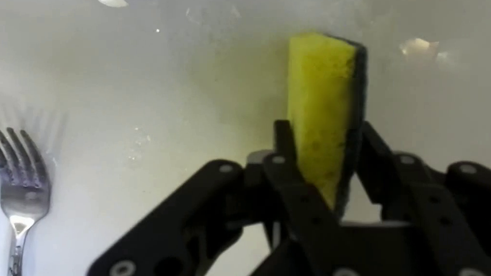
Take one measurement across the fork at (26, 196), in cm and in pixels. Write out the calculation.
Physical size ≈ 2.8 cm
Edge pixels: (0, 201), (50, 192)
Size in the image = √((50 − 0)² + (201 − 192)²) = 51 px
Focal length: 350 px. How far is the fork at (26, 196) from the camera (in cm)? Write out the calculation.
Distance from the camera = focal length × physical size / size in the image = 350 × 2.8 / 51 = 19.2 cm
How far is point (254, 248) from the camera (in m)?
0.231
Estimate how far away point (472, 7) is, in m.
0.192
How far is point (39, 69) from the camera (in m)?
0.184
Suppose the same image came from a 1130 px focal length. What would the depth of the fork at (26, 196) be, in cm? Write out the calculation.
Distance from the camera = focal length × physical size / size in the image = 1130 × 2.8 / 51 = 62.0 cm
